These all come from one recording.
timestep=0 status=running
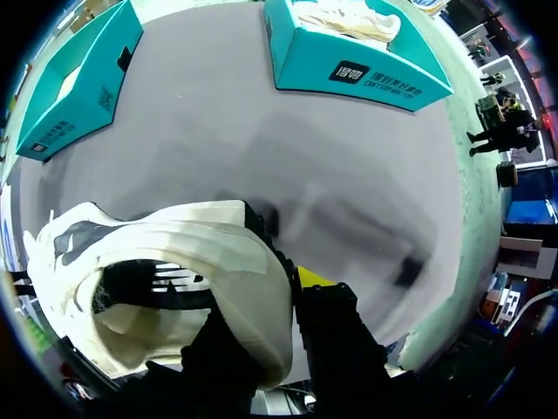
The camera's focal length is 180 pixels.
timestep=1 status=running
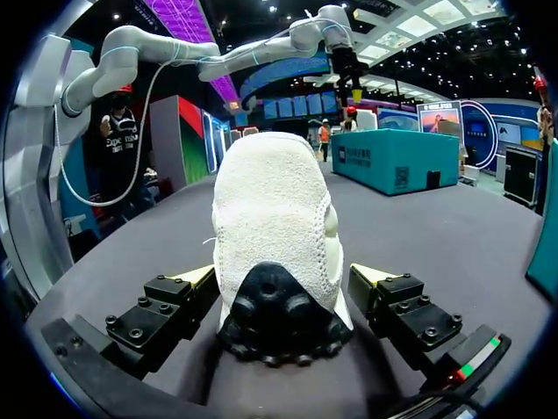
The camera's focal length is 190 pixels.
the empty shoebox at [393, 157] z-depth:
31.5 centimetres
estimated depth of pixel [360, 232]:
23.1 centimetres
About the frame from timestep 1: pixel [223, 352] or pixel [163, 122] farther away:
pixel [163, 122]
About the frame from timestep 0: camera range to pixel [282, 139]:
28.2 centimetres
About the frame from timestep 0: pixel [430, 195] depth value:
35.3 centimetres
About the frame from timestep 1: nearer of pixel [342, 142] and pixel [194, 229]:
pixel [194, 229]
